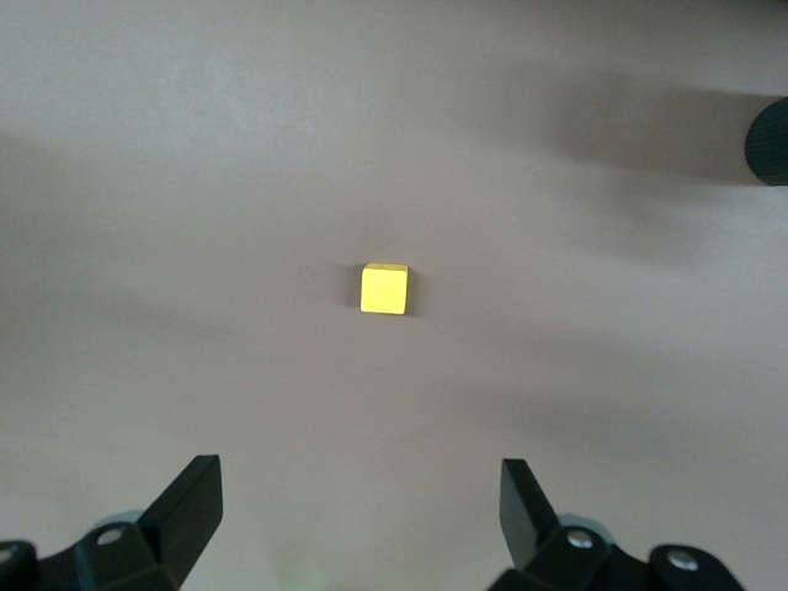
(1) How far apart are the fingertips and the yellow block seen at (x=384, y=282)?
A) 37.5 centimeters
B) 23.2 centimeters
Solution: A
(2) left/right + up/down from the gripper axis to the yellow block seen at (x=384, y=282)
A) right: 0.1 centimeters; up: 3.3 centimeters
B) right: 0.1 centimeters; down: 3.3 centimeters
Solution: A
